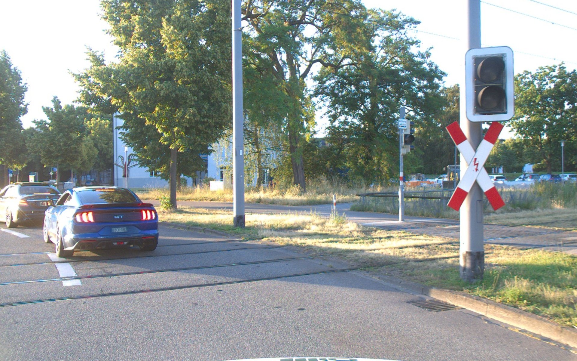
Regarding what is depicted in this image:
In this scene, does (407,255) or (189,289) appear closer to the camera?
(189,289)

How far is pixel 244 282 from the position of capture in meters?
7.24

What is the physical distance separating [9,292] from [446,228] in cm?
1169

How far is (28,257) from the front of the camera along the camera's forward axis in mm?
9609

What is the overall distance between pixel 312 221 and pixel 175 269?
311 inches

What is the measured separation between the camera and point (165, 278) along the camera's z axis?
746cm

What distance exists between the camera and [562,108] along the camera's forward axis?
7137 centimetres

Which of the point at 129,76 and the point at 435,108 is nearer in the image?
the point at 129,76

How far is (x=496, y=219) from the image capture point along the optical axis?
16453mm

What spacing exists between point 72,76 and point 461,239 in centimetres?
1760

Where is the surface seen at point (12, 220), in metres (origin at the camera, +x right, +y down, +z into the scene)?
(-9.06, 1.31, 15.65)

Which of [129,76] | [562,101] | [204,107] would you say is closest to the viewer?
[129,76]

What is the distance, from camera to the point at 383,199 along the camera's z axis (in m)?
23.6

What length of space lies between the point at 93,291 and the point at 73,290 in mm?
274

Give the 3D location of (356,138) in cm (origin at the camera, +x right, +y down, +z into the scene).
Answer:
(430, -252, 3285)

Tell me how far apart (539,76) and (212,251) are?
70.3m

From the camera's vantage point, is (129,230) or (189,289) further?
(129,230)

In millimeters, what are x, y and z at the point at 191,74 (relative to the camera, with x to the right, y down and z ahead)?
(-3841, -3710, 18347)

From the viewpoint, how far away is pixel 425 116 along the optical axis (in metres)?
33.9

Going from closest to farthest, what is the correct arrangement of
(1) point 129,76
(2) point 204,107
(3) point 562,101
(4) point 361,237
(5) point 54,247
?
(5) point 54,247 < (4) point 361,237 < (1) point 129,76 < (2) point 204,107 < (3) point 562,101

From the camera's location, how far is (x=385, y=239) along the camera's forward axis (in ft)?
40.4

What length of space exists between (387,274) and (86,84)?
17.5 meters

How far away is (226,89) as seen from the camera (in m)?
21.3
